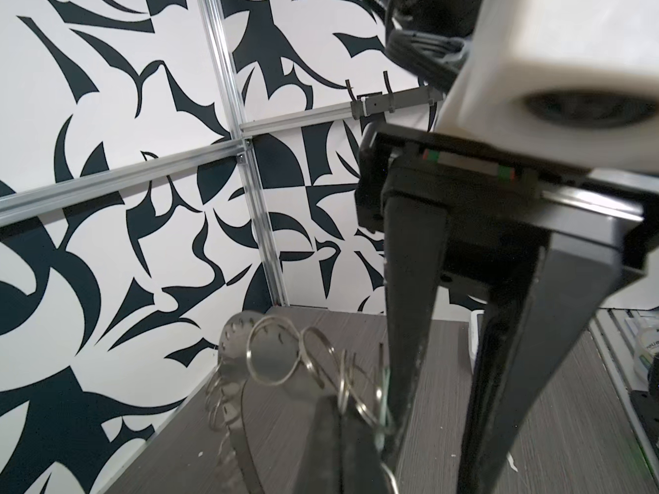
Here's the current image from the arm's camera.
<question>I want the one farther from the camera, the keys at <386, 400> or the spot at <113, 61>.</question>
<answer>Out of the keys at <386, 400> and the spot at <113, 61>, the one further from the camera is the spot at <113, 61>.</answer>
